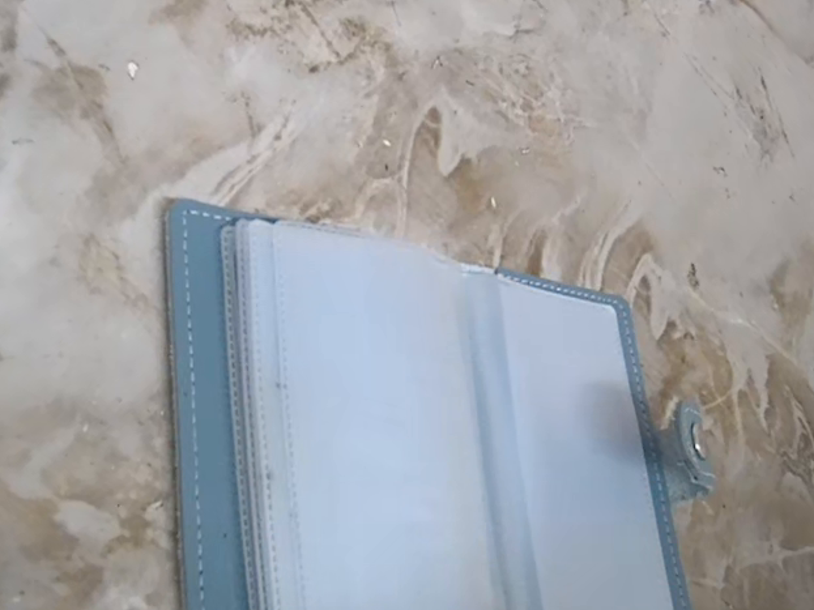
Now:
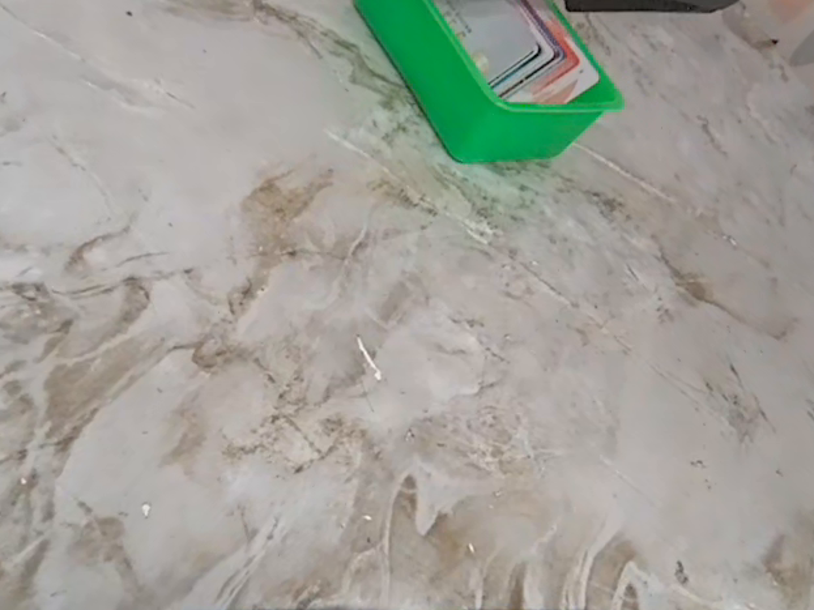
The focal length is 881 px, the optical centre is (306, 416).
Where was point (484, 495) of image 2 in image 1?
[510, 149]
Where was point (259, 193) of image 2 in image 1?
out of view
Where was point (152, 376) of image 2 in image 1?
out of view
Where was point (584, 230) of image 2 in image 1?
out of view
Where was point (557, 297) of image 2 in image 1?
out of view
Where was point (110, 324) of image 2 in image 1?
out of view
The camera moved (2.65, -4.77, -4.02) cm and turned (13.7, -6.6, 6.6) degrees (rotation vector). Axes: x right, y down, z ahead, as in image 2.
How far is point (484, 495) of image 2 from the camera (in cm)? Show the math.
Same point in image 1: (510, 149)
Lens distortion: small, but non-square pixels can throw off triangulation
Estimated depth ≈ 32.2 cm
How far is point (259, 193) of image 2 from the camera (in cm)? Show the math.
Same point in image 1: out of view, so can't triangulate
Estimated depth ≈ 35.5 cm
